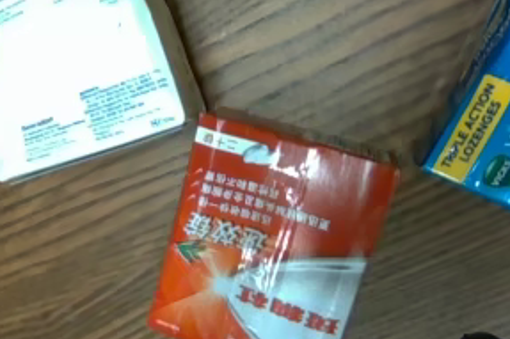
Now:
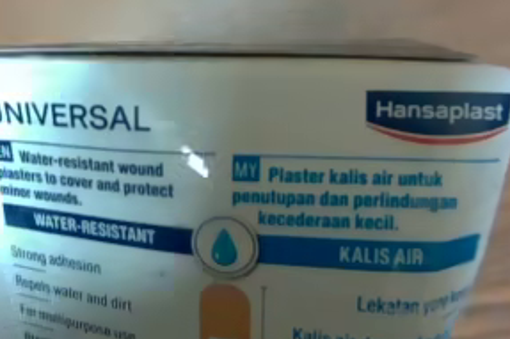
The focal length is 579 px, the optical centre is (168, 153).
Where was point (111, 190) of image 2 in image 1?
moved
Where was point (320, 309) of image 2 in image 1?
moved
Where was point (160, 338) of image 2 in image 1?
moved
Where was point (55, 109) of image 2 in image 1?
moved
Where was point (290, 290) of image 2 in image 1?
moved
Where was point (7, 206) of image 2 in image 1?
moved
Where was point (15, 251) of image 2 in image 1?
moved
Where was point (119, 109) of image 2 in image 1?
moved
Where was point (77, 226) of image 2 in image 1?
moved
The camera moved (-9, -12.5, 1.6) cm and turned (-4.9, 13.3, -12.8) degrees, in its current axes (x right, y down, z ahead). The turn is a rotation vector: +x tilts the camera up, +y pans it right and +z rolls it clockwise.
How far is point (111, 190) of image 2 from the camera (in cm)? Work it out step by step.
Match in image 1: it moved, so can't triangulate
Depth ≈ 7.1 cm
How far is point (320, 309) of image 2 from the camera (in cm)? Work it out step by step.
Match in image 1: it moved, so can't triangulate
Depth ≈ 6.9 cm
